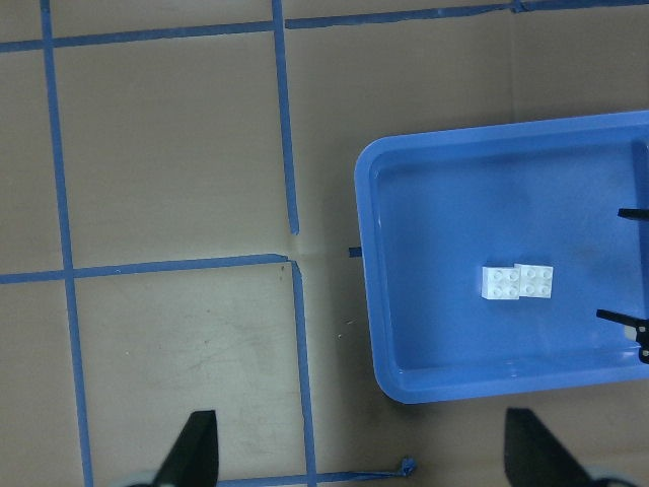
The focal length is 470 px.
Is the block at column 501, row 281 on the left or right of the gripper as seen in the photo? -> Right
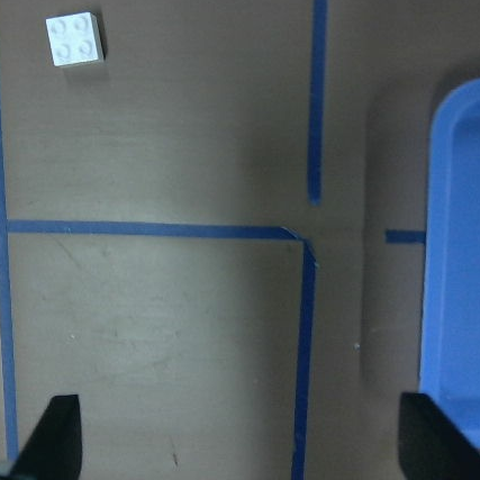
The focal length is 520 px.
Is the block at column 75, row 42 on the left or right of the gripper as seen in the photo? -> Left
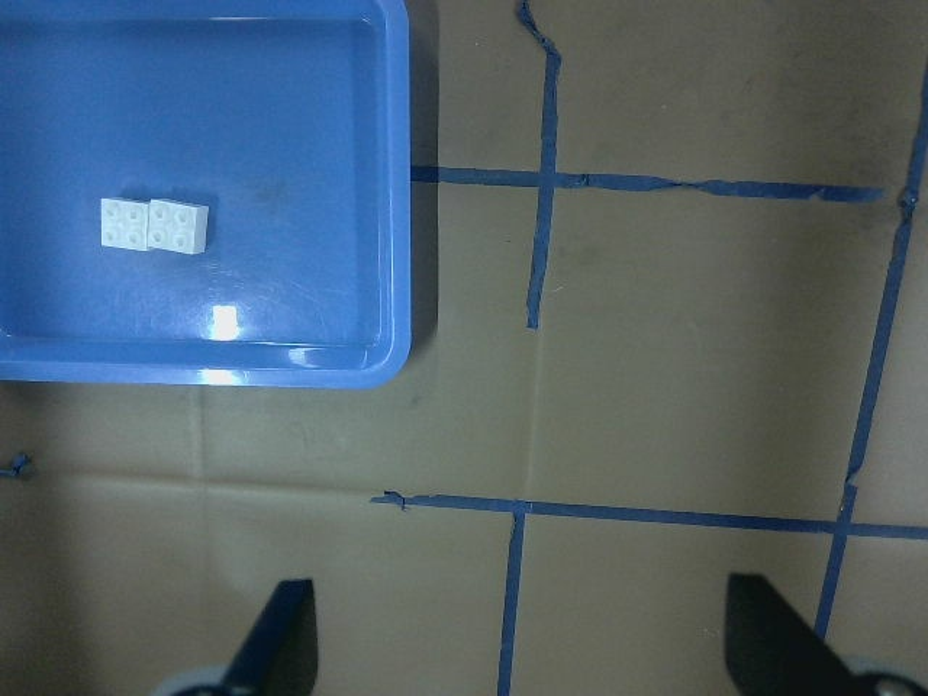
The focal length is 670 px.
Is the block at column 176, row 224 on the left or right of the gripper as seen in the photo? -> Left
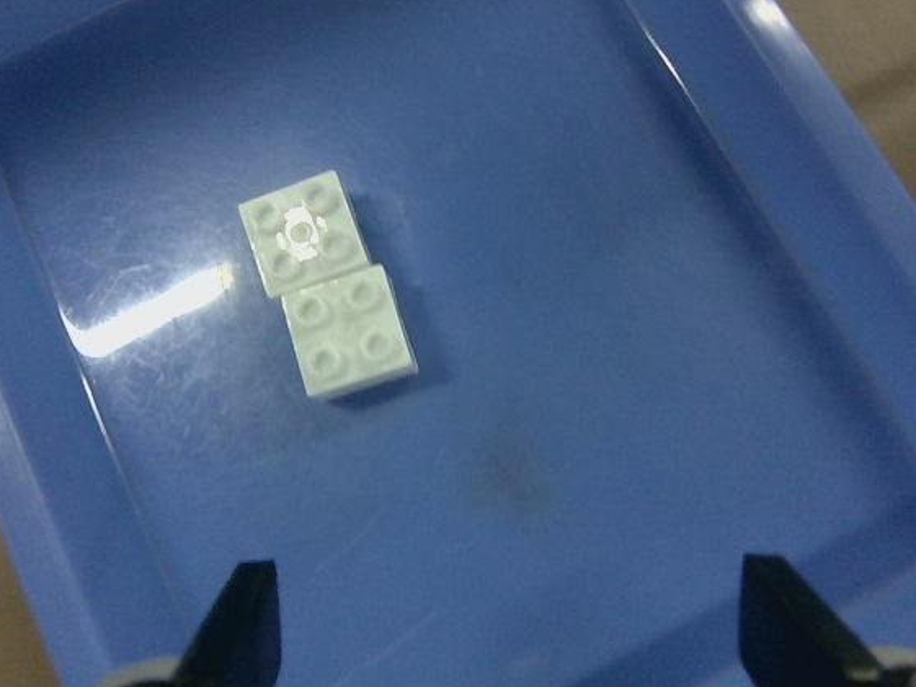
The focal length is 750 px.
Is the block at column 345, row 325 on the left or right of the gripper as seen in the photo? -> Left
